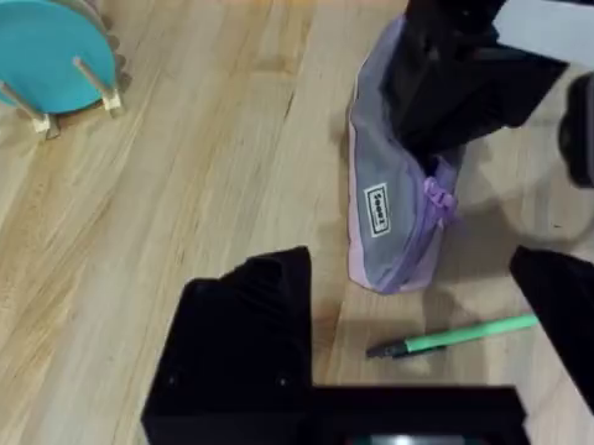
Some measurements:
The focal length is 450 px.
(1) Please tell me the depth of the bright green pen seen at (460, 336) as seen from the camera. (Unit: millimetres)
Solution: 362 mm.
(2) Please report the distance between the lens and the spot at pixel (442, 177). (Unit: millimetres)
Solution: 311 mm.
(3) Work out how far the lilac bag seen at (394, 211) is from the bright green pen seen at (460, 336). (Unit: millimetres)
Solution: 127 mm.
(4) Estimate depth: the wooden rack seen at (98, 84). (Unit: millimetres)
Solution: 416 mm.
